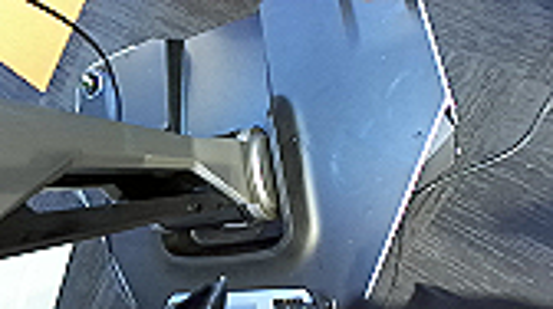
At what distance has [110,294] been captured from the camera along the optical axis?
816 millimetres

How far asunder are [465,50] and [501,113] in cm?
14.9

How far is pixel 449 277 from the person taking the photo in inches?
22.55

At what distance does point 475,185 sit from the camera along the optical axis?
0.57m

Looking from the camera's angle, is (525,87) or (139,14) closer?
(525,87)

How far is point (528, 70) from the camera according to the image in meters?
0.56

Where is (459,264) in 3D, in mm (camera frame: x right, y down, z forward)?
(380, 215, 569)

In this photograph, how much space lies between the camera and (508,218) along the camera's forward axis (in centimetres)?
55.1

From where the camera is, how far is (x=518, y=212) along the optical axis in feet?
1.79

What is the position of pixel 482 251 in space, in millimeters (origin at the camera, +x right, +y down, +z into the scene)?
(419, 186, 559)

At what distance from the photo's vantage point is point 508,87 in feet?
1.87

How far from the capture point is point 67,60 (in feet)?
3.12

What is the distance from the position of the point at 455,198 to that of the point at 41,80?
4.191 feet

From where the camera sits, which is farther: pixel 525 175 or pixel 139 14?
pixel 139 14

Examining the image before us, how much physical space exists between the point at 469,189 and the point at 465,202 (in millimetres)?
27

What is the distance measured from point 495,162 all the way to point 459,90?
0.534 ft

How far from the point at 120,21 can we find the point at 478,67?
102.0 centimetres

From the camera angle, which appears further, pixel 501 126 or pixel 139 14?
pixel 139 14

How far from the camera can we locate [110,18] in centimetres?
95.4

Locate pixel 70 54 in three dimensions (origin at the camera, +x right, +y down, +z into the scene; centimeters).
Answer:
(-65.7, -34.2, 94.8)

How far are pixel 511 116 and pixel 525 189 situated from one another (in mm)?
143
